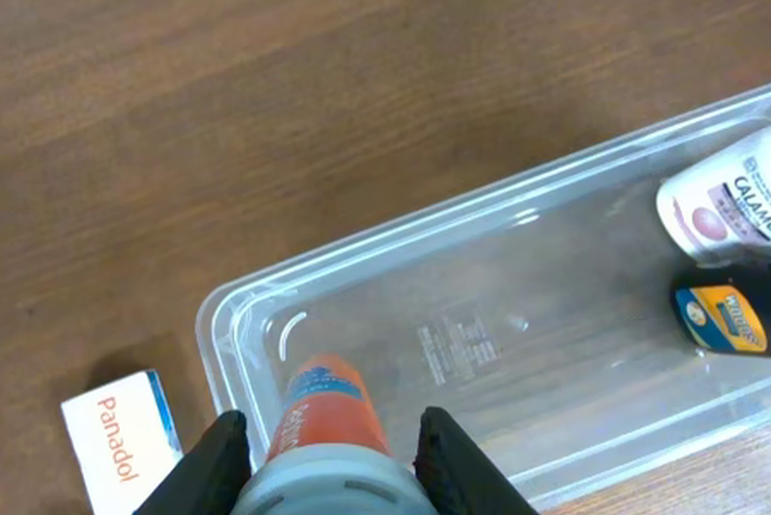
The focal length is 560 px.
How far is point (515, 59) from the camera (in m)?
0.368
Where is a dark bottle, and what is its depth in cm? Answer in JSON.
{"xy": [739, 301], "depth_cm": 27.7}
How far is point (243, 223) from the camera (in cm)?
35.5
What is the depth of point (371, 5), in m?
0.380
